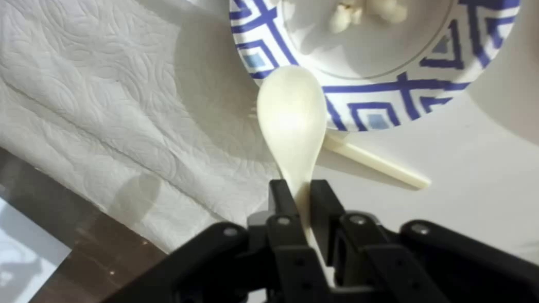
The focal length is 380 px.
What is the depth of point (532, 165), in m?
0.265
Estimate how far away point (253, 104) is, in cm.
30.2
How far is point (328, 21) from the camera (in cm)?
24.9
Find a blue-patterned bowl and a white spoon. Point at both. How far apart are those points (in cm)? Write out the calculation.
Blue-patterned bowl: at (441, 84), depth: about 21.6 cm
White spoon: at (294, 110), depth: about 17.3 cm
Offset across the image: about 9.3 cm
Depth offset = 21.6 - 17.3 = 4.3 cm
Distance = sqrt(offset across the image^2 + depth offset^2) = sqrt(9.3^2 + 4.3^2) = 10.2 cm
